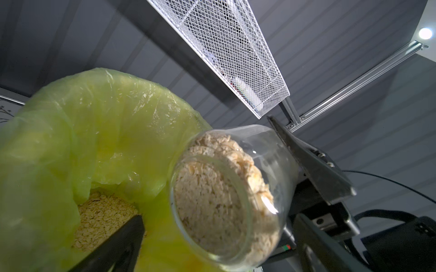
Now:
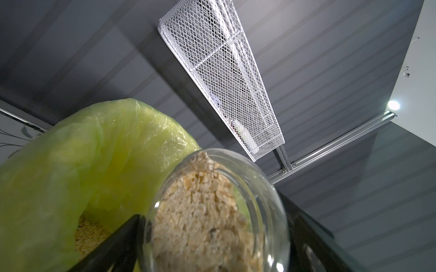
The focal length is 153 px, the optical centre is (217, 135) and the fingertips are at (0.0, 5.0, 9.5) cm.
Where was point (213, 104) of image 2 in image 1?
[208, 62]
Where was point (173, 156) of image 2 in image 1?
[167, 125]
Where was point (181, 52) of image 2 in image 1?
[163, 5]
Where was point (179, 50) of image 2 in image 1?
[160, 4]
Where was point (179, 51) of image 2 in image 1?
[160, 5]
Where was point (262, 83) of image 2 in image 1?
[259, 30]
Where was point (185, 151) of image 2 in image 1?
[179, 118]
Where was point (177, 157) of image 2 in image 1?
[172, 125]
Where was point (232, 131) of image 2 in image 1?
[233, 90]
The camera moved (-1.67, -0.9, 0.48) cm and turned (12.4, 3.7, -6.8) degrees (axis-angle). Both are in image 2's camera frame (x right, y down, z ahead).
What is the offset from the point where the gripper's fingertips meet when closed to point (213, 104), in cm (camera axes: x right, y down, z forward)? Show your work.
In image 1: (208, 62)
Lens distortion: small
Without the rotation = (208, 62) rotated by (-12.4, -3.7, 6.8) degrees = (205, 98)
Shift in x = 205 - 213 = -8 px, too small to triangulate
Depth ~ 29.9 cm
Right of the camera ~ -0.9 cm
Down from the camera ~ -5.8 cm
From the fingertips = (right, down, depth) - fingertips = (-0.9, -5.8, 29.9) - (0.0, 5.0, 9.5) = (-0.9, -10.8, 20.4) cm
Between the fingers? no
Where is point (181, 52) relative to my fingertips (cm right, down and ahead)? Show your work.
In image 1: (163, 5)
Lens distortion: small
Without the rotation = (163, 5) rotated by (-12.4, -3.7, 6.8) degrees = (172, 47)
Shift in x = 172 - 181 = -9 px, too small to triangulate
Depth ~ 23.3 cm
Right of the camera ~ -5.6 cm
Down from the camera ~ -12.0 cm
From the fingertips = (right, down, depth) - fingertips = (-5.6, -12.0, 23.3) - (0.0, 5.0, 9.5) = (-5.6, -17.0, 13.8) cm
Between the fingers? no
